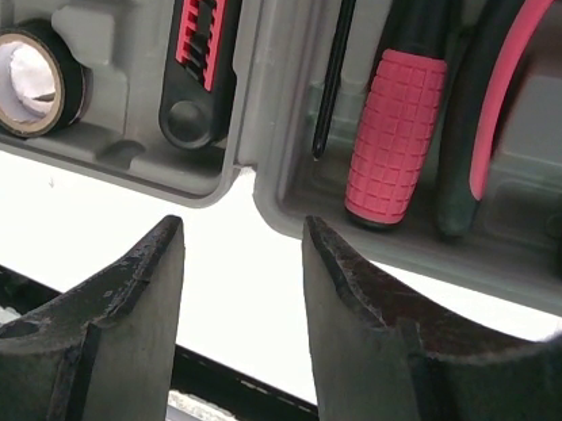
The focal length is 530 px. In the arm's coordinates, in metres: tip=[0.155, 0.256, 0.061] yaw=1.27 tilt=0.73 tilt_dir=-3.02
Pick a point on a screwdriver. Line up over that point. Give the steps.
Screwdriver: at (401, 108)
Going straight down, the gripper lands at: (272, 195)
Offset right in the image: about 0.040 m
Offset up in the image: about 0.031 m
Image right, in the arm's axes = (cos(yaw), sin(yaw)) = (cos(1.27), sin(1.27)) = (0.296, 0.955)
Image up, in the arm's axes = (-sin(yaw), cos(yaw)) = (-0.955, 0.296)
Move = offset right * image right + offset up * image up = 0.040 * (0.296, 0.955) + 0.031 * (-0.955, 0.296) = (-0.018, 0.047) m
Target = tip + move = (0.155, 0.256) + (-0.018, 0.047) = (0.137, 0.303) m
Distance to move = sqrt((-0.018)^2 + 0.047^2) = 0.050 m
Lined up before moving (within 0.02 m)? 0.050 >= 0.02, so no
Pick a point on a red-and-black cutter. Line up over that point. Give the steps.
Red-and-black cutter: at (199, 77)
Going straight down, the gripper lands at: (272, 195)
Offset right in the image: about -0.028 m
Offset up in the image: about 0.039 m
Image right, in the arm's axes = (cos(yaw), sin(yaw)) = (cos(1.27), sin(1.27)) = (0.296, 0.955)
Image up, in the arm's axes = (-sin(yaw), cos(yaw)) = (-0.955, 0.296)
Move = offset right * image right + offset up * image up = -0.028 * (0.296, 0.955) + 0.039 * (-0.955, 0.296) = (-0.046, -0.015) m
Target = tip + move = (0.155, 0.256) + (-0.046, -0.015) = (0.109, 0.241) m
Distance to move = sqrt((-0.046)^2 + (-0.015)^2) = 0.048 m
Lined up before moving (within 0.02 m)? 0.048 >= 0.02, so no
